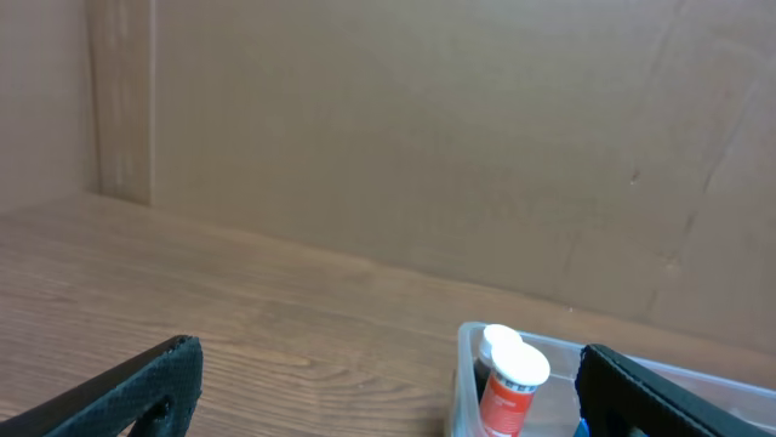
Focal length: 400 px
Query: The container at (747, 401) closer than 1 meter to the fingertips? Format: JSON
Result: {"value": true}
